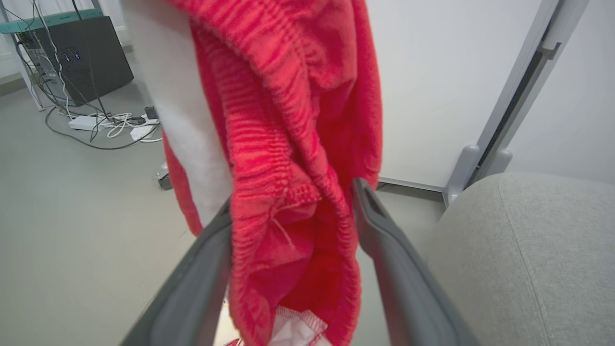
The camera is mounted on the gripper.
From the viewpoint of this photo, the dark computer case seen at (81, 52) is 133.0 cm away.
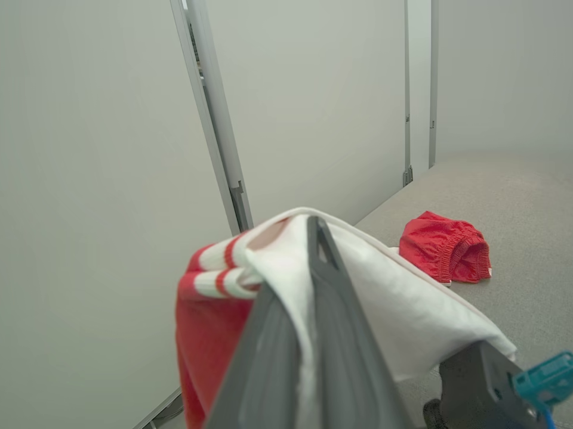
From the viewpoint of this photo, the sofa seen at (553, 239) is 53.3 cm away.
